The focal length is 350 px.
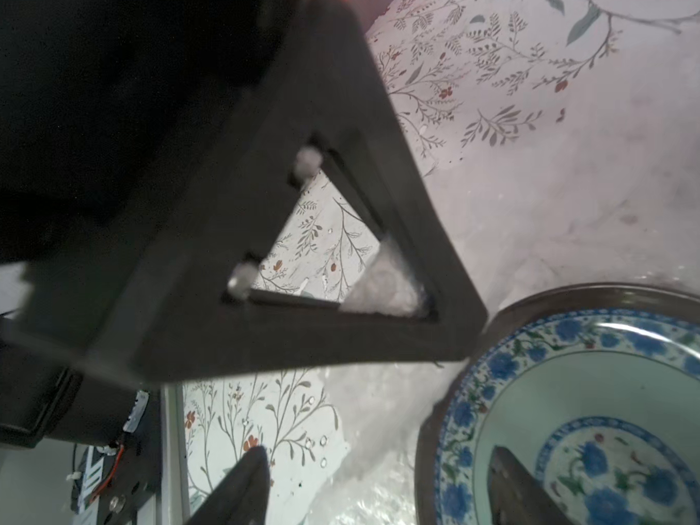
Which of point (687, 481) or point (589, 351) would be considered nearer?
point (687, 481)

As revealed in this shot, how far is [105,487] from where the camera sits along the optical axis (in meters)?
0.333

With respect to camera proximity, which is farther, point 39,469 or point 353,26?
point 39,469

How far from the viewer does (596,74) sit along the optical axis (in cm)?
22.9

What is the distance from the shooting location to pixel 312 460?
22.0cm

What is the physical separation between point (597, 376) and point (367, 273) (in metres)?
0.126

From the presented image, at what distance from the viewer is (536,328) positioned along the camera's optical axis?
6.31 inches

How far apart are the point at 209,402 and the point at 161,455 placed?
0.056 m

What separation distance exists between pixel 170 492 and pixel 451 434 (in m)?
0.249

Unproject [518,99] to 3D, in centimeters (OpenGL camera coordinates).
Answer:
(13.3, 11.9, -26.4)

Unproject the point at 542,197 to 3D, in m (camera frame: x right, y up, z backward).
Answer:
(0.122, 0.038, -0.209)

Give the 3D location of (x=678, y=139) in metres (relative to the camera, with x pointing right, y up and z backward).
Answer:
(0.178, 0.062, -0.174)

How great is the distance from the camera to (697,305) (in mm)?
126

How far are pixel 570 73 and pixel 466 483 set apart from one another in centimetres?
26.5

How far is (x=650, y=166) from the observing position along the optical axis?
176 millimetres

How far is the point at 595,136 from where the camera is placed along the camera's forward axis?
0.206 metres

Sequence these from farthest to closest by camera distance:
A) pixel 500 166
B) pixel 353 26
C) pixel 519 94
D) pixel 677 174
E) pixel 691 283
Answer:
pixel 519 94, pixel 500 166, pixel 677 174, pixel 691 283, pixel 353 26

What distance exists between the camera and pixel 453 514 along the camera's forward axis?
0.481 feet

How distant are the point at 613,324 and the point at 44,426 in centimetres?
41.2

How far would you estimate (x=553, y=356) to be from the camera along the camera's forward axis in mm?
154

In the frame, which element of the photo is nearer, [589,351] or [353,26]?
[353,26]

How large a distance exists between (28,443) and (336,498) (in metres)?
0.270

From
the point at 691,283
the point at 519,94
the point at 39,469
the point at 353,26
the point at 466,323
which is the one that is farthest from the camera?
the point at 39,469
